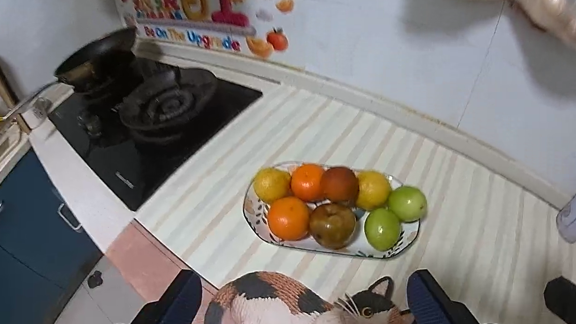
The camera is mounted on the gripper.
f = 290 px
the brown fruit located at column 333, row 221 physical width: 6.2 cm
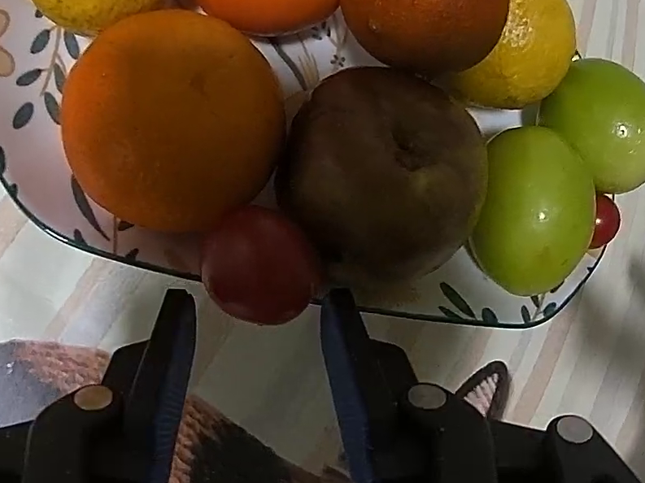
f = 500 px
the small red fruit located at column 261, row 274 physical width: 2.8 cm
